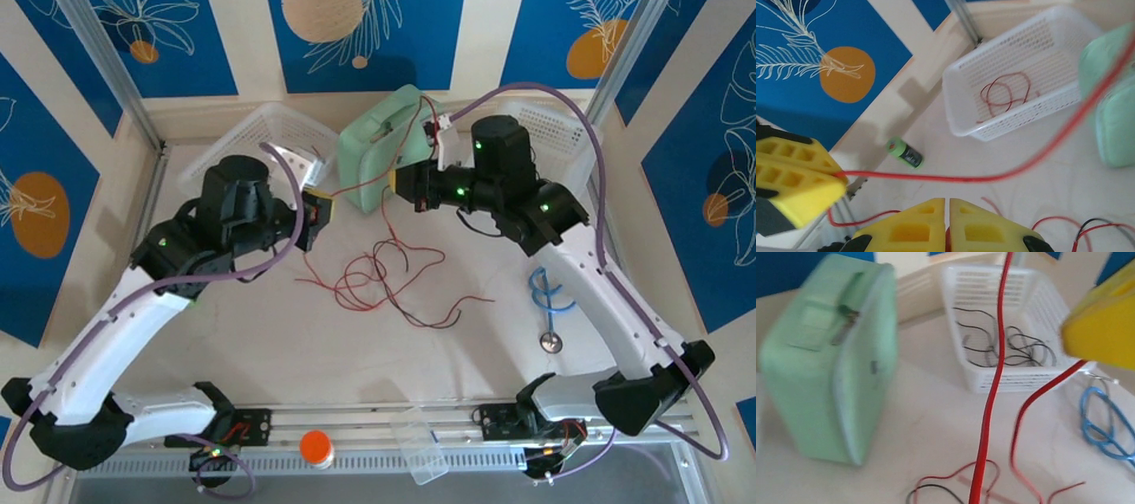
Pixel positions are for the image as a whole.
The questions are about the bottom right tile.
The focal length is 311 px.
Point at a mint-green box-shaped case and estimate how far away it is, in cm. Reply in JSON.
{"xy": [833, 358], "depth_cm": 32.4}
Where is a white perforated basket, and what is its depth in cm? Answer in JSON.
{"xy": [1030, 378], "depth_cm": 56.6}
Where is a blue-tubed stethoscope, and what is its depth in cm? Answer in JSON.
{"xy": [1109, 425], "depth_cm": 62.4}
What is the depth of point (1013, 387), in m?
0.610
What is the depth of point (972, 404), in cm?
60.5
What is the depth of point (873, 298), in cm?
39.1
